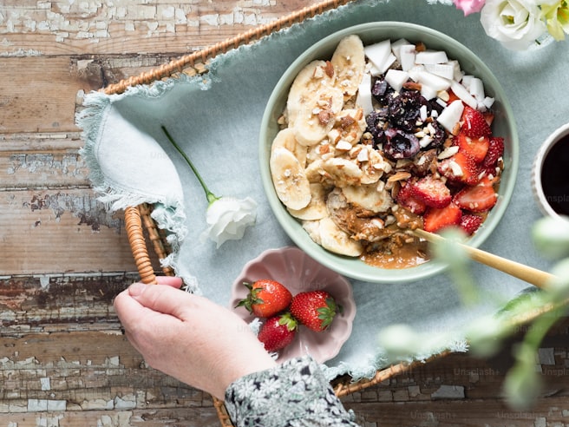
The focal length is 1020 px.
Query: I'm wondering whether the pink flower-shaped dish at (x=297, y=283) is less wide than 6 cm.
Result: nope
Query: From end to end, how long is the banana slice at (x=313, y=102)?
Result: Estimated 6.2 cm.
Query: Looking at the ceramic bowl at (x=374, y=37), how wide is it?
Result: It's about 19.0 cm across.
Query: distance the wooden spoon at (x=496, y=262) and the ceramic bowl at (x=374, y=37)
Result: Somewhere around 19.2 cm.
